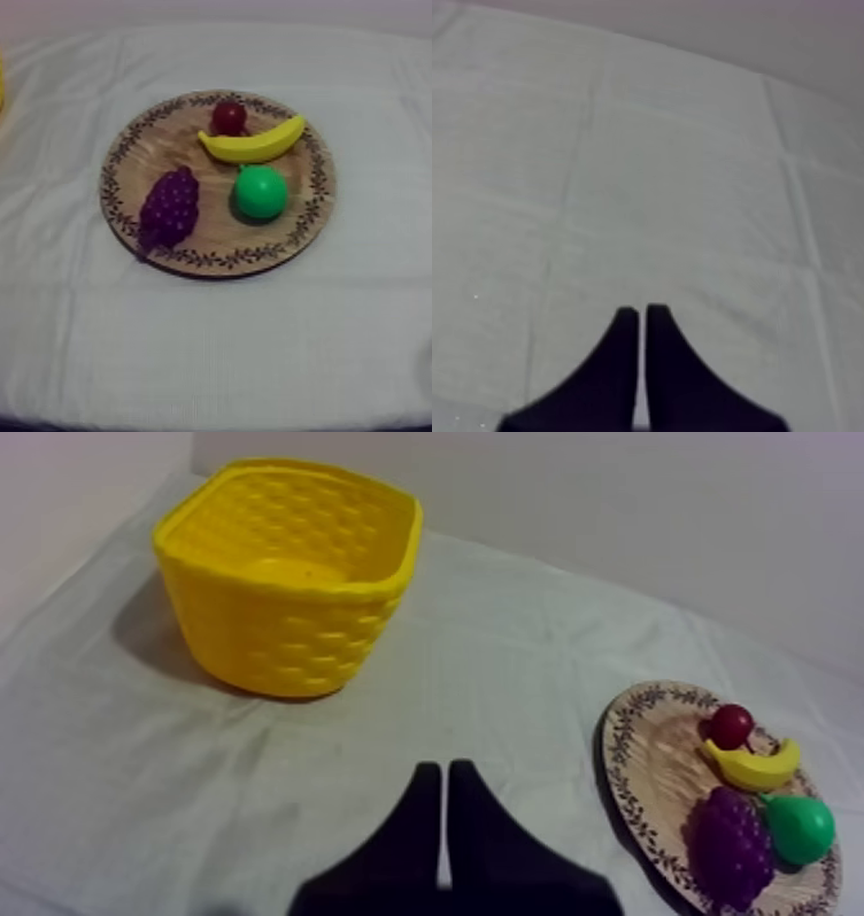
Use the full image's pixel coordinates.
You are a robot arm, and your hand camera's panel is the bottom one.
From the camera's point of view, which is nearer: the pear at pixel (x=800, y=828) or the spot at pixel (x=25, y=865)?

the spot at pixel (x=25, y=865)

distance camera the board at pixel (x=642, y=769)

approx. 41.7 centimeters

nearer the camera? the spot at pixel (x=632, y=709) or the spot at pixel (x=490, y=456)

the spot at pixel (x=632, y=709)

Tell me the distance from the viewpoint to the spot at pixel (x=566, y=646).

approx. 54.8 centimeters

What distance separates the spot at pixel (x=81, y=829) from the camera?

approx. 24.1 centimeters

